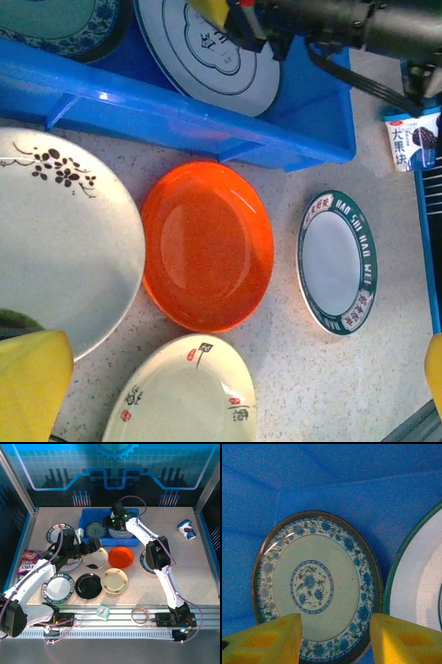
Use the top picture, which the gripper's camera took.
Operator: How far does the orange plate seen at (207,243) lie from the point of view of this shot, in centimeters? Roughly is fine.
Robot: 33 centimetres
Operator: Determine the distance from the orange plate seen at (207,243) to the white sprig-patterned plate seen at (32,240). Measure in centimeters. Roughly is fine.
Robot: 14 centimetres
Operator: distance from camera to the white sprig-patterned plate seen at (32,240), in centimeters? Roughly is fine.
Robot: 24 centimetres
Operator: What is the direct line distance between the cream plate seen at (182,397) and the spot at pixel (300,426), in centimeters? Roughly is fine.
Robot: 17 centimetres
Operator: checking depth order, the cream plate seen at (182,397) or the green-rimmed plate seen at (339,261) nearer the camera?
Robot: the cream plate
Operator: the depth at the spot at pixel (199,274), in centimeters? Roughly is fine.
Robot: 32 centimetres
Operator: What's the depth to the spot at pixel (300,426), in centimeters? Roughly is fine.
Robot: 38 centimetres
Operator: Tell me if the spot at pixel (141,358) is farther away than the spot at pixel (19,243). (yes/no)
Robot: yes
